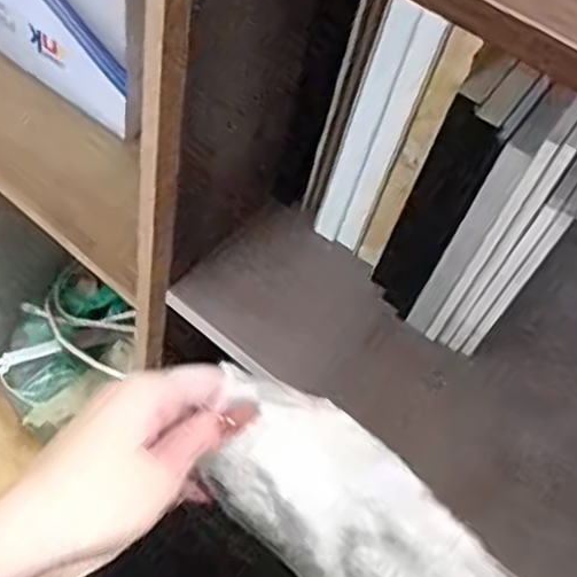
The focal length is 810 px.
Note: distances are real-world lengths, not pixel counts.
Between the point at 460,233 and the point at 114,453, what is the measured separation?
1.030 feet

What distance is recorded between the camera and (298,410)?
0.39 m

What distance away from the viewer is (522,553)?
60.1 centimetres

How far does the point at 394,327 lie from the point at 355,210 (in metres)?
0.10

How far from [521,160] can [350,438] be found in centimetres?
21.9

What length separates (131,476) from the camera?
1.104 ft

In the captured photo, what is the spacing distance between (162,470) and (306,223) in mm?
395

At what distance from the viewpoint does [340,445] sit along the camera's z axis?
374 mm

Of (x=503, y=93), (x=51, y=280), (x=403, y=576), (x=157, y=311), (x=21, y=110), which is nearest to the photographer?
(x=403, y=576)

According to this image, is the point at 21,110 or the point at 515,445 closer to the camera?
the point at 515,445

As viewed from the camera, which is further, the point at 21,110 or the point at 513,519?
the point at 21,110

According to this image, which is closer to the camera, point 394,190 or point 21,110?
point 394,190

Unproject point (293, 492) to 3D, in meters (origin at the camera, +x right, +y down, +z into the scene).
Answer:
(0.000, 0.088, 0.367)

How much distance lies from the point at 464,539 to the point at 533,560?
0.29 meters

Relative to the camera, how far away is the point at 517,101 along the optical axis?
489 millimetres

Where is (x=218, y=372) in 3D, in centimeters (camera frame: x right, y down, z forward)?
(-3.3, 3.8, 37.8)

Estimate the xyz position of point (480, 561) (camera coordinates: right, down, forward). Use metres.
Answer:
(0.070, 0.102, 0.335)

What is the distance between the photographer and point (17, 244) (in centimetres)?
94.8

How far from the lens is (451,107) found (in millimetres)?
519

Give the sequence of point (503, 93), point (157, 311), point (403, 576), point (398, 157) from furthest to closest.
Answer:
point (157, 311), point (398, 157), point (503, 93), point (403, 576)

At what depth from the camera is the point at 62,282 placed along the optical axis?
99.0 cm

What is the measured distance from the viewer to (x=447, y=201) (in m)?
0.56

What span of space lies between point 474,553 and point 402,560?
1.07 inches
